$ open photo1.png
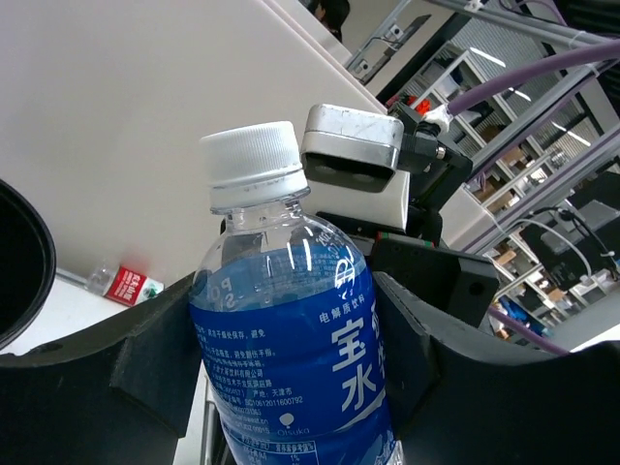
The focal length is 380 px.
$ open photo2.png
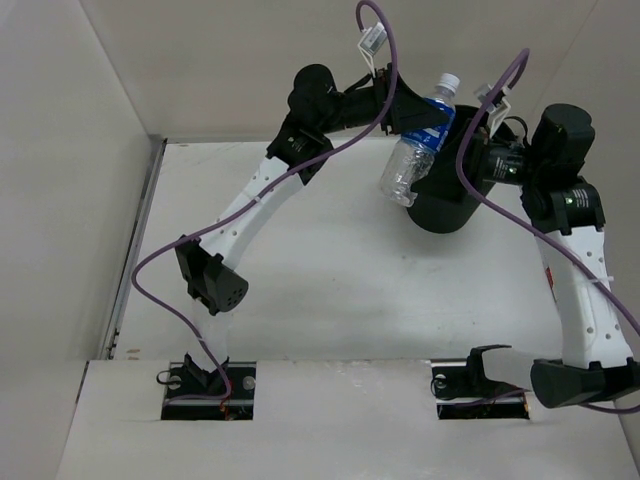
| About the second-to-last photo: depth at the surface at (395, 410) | 90 mm |
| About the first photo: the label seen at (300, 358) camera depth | 93 mm |
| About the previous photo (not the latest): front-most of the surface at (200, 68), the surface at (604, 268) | the surface at (200, 68) |
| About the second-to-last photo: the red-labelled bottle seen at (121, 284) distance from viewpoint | 668 mm |
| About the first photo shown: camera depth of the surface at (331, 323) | 95 mm |
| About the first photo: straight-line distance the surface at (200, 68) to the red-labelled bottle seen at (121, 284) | 393 mm |
